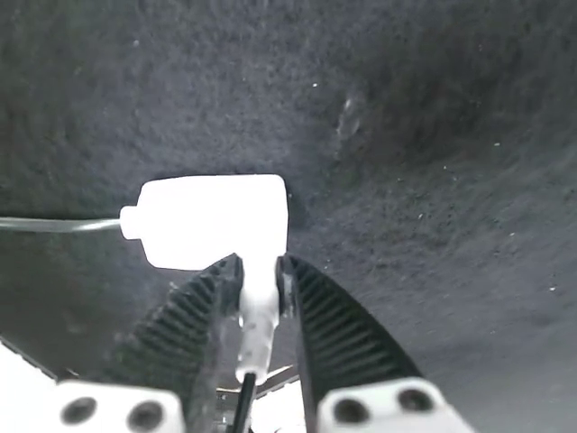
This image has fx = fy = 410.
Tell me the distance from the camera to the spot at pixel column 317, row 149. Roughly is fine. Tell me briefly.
It's 13 centimeters away.
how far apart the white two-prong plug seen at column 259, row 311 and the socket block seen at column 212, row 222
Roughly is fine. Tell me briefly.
The distance is about 3 centimeters.
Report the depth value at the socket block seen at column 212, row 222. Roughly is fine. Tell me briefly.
It's about 14 centimeters away.
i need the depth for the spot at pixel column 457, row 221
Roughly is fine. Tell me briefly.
15 centimeters or so.
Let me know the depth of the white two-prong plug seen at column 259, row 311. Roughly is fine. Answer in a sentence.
The camera is 12 centimeters from the white two-prong plug seen at column 259, row 311.
